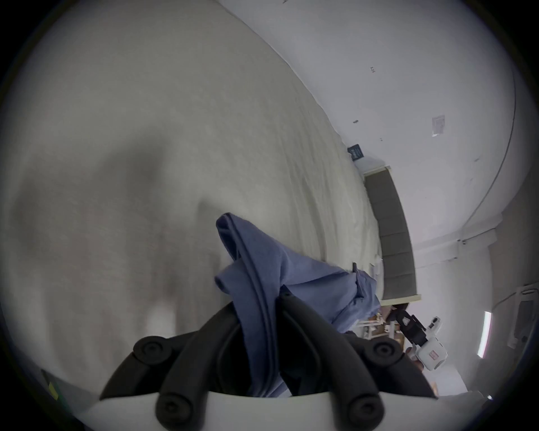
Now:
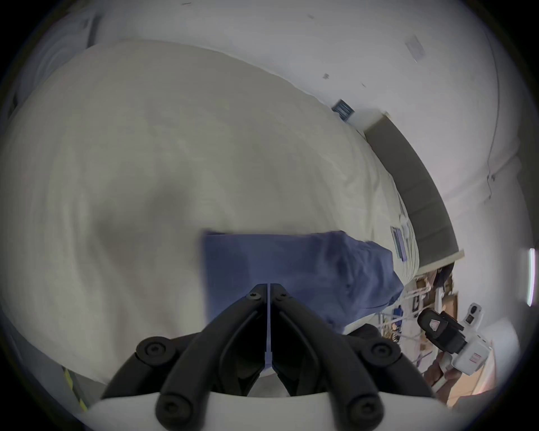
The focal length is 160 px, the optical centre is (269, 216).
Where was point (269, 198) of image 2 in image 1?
[324, 233]
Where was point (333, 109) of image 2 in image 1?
[348, 149]
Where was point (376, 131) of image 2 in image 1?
[374, 179]
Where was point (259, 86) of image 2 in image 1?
[313, 122]
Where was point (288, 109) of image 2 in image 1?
[329, 152]
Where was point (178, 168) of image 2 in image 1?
[288, 200]
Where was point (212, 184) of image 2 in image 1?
[303, 218]
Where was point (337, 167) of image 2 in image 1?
[349, 212]
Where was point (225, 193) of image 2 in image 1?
[308, 227]
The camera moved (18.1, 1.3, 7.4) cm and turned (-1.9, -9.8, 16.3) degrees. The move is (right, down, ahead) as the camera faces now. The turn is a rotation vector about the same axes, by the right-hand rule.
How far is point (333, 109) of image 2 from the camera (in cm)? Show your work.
Same point in image 1: (348, 149)
Lens distortion: too large to triangulate
Depth by eye ≈ 99.5 cm
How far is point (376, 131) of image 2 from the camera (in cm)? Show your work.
Same point in image 1: (374, 179)
Lens distortion: too large to triangulate
Depth by eye ≈ 99.3 cm
